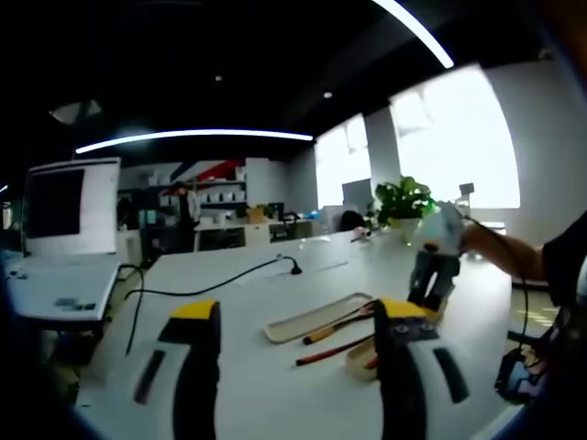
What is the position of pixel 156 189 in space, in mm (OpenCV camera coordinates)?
(-3703, -736, 3950)

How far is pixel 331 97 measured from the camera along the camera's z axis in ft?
9.379

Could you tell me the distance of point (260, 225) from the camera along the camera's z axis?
9.864 feet

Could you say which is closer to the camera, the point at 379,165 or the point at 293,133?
the point at 379,165

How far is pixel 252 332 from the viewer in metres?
0.288

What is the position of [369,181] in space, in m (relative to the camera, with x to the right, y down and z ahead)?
(1.087, -0.564, 2.786)

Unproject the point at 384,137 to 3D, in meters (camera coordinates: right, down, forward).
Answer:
(1.383, -1.294, 2.668)

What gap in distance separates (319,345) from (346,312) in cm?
11.3

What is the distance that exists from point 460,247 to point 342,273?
39.9cm

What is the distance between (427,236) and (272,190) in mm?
5332

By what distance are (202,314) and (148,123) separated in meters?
4.334

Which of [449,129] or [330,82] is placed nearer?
[449,129]

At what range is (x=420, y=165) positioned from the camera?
2.219 m

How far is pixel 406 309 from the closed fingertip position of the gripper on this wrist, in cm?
7.4

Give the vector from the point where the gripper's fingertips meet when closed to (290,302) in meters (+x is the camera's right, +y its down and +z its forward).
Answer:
(-0.017, 0.143, 0.286)

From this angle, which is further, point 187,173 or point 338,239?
point 187,173

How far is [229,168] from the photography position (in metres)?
4.966

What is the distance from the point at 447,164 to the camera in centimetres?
184.7

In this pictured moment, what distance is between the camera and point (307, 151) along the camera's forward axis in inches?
188.26

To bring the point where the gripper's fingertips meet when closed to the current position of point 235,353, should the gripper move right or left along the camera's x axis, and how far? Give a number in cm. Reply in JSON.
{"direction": "left", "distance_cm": 9.4}

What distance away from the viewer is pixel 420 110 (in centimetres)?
201.6

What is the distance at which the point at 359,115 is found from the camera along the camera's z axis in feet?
10.012

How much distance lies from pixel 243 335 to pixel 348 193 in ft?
10.393

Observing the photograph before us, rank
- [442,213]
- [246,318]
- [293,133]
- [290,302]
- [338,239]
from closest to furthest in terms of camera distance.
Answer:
[442,213] < [246,318] < [290,302] < [338,239] < [293,133]

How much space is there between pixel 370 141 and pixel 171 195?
4728mm

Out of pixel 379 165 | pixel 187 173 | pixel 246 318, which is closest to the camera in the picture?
pixel 246 318

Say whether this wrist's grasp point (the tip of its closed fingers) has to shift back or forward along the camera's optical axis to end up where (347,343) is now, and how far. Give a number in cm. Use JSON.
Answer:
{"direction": "forward", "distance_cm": 12.1}
